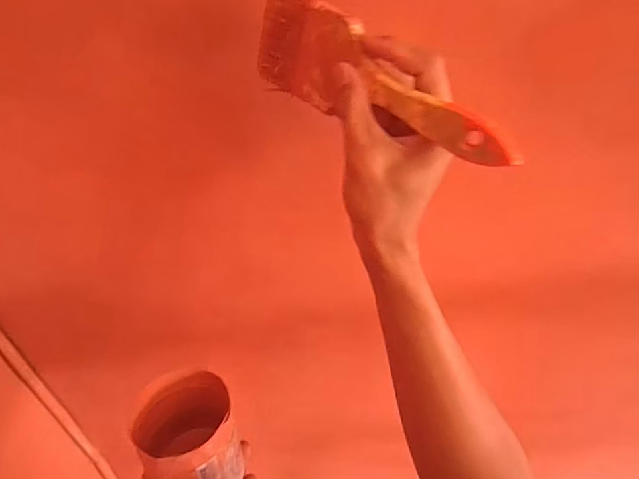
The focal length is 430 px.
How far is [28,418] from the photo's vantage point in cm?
70.6

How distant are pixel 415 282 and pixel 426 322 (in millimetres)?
29

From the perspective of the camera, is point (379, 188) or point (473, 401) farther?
point (473, 401)

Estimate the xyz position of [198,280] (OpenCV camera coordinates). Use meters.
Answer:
(-0.155, 0.054, 0.555)

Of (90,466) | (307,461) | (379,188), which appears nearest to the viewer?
(379,188)

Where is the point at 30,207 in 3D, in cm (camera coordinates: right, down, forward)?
(-34.5, -3.8, 52.1)

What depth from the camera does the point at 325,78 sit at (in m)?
0.282

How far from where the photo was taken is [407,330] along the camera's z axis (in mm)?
299

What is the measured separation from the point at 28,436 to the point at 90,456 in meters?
0.149

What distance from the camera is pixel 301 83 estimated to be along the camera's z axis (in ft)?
0.997

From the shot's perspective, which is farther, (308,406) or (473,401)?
(308,406)

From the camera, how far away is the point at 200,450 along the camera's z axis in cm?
34.2

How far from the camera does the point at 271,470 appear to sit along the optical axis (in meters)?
1.351

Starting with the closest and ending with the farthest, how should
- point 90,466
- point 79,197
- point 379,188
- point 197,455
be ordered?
point 379,188
point 197,455
point 79,197
point 90,466

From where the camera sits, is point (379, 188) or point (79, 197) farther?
point (79, 197)

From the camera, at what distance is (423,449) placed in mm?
320

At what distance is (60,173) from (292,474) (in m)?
1.208

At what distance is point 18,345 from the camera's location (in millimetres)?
648

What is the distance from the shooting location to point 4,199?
51.2 centimetres

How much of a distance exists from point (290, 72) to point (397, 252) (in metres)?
0.147

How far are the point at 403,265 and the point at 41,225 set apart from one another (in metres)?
0.474

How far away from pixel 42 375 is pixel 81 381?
0.269 feet

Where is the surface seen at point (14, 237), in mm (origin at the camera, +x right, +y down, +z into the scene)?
(-380, -2, 542)
